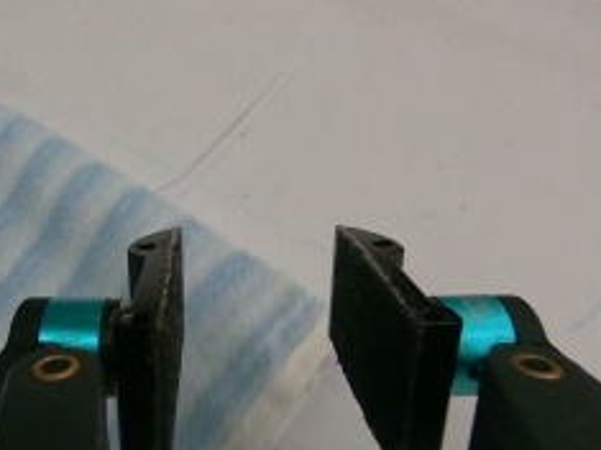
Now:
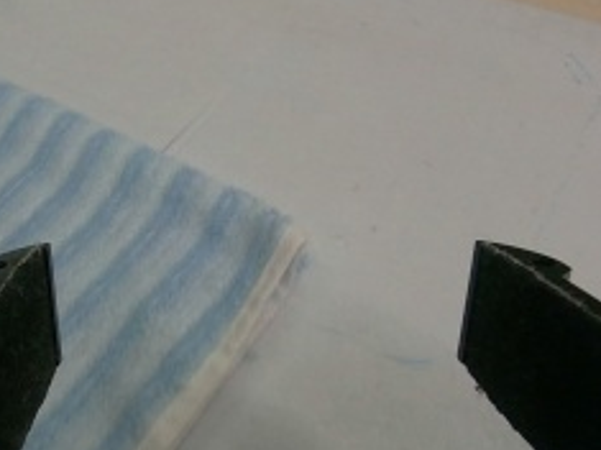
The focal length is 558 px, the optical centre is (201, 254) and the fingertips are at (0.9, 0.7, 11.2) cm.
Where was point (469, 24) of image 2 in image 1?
[532, 5]
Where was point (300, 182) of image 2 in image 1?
[382, 161]
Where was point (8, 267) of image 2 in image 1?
[160, 247]
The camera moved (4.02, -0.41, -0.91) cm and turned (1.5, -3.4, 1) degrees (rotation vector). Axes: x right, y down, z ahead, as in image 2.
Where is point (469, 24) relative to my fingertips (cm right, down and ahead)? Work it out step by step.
In image 1: (532, 5)
Lens distortion: small
Without the rotation = (532, 5) rotated by (-1.5, 3.4, -1) degrees = (570, 7)
Shift in x = 570 - 469 = 101 px
Pixels from centre = 570 - 201 = 369 px
Depth = (focal length * move right - pixels from centre * move ahead) / shift = (558 * 4.02 - 369 * (-0.91)) / 101 = (2243.16 - (-335.79)) / 101 = 2578.95 / 101 = 25.5 cm
Right of the camera ≈ 12.4 cm
Down from the camera ≈ -10.6 cm
From the fingertips = (right, down, depth) - fingertips = (12.4, -10.6, 25.5) - (0.9, 0.7, 11.2) = (11.5, -11.3, 14.3) cm
Is that point where the fingertips would close? no
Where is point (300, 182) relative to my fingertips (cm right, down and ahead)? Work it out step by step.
In image 1: (382, 161)
Lens distortion: small
Without the rotation = (382, 161) rotated by (-1.5, 3.4, -1) degrees = (417, 171)
Shift in x = 417 - 300 = 117 px
Pixels from centre = 417 - 201 = 216 px
Depth = (focal length * move right - pixels from centre * move ahead) / shift = (558 * 4.02 - 216 * (-0.91)) / 117 = (2243.16 - (-196.56)) / 117 = 2439.72 / 117 = 20.9 cm
Right of the camera = (x - centre x) * depth / focal length = (300 - 201) * 20.9 / 558 = 3.7 cm
Down from the camera = (y - centre y) * depth / focal length = (182 - 254) * 20.9 / 558 = -2.7 cm
From the fingertips = (right, down, depth) - fingertips = (3.7, -2.7, 20.9) - (0.9, 0.7, 11.2) = (2.8, -3.4, 9.7) cm
Is that point where the fingertips would close? no
